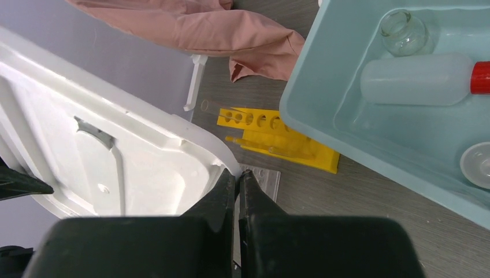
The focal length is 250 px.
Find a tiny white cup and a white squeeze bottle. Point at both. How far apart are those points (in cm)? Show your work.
Tiny white cup: at (476, 165), depth ≈ 26.2 cm
White squeeze bottle: at (416, 79), depth ≈ 29.0 cm
Difference across the image ≈ 10.8 cm
Depth difference = 29.0 - 26.2 = 2.8 cm
Straight-line distance = sqrt(difference across the image^2 + depth difference^2) = sqrt(10.8^2 + 2.8^2) = 11.2 cm
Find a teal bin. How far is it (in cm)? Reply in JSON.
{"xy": [323, 116], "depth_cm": 35.4}
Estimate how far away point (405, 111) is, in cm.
33.4
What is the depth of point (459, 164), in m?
0.286
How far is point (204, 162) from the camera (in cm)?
13.9
